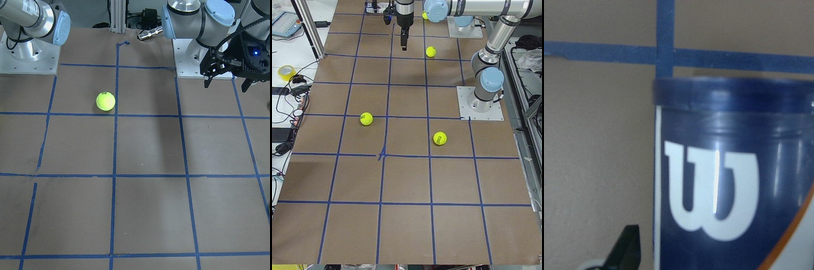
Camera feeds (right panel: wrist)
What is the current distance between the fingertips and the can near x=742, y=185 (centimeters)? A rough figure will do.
It measures 5 cm.

